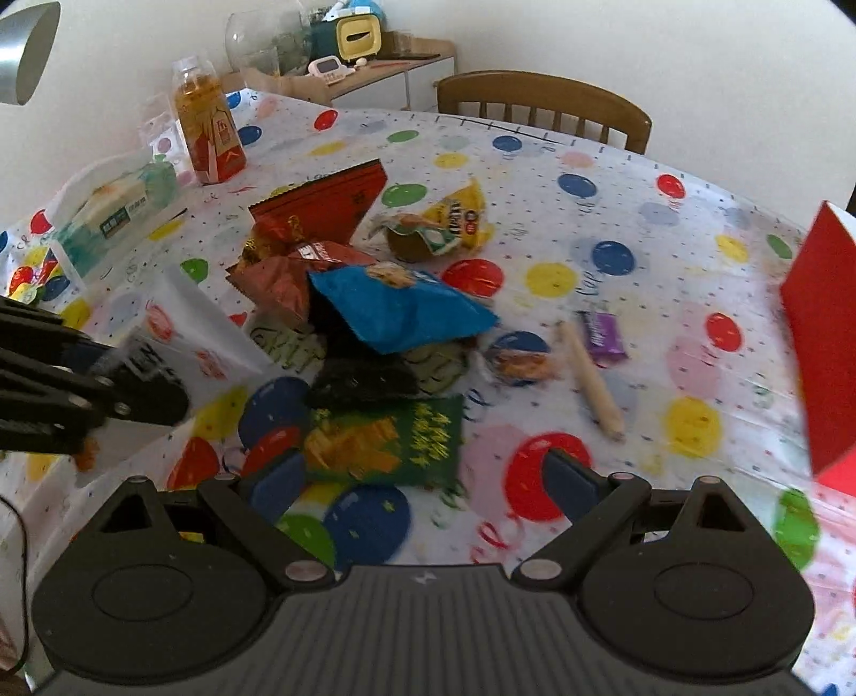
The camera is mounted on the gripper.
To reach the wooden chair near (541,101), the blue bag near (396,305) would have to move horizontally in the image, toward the right.
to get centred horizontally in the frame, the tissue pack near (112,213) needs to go right.
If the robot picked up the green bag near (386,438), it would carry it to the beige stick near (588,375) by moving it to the right in the frame.
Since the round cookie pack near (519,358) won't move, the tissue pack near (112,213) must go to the right in the image to meet it.
